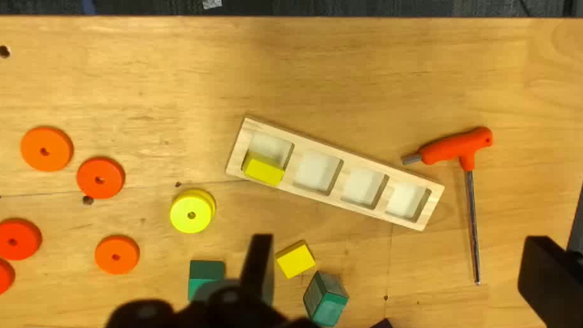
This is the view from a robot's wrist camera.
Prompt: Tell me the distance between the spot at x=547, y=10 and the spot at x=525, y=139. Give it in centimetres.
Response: 119.2 cm

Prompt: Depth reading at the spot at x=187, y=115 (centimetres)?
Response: 41.1 cm

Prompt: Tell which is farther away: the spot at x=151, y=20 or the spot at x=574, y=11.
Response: the spot at x=574, y=11

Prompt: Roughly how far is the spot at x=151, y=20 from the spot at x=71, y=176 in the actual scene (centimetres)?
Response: 15.0 cm

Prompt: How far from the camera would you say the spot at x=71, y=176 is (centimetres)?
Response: 40.9 cm

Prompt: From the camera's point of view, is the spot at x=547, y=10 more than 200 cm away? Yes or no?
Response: no

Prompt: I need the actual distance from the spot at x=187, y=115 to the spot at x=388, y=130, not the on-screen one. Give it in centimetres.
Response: 18.8 cm

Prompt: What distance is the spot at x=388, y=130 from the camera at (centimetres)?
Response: 45.0 cm

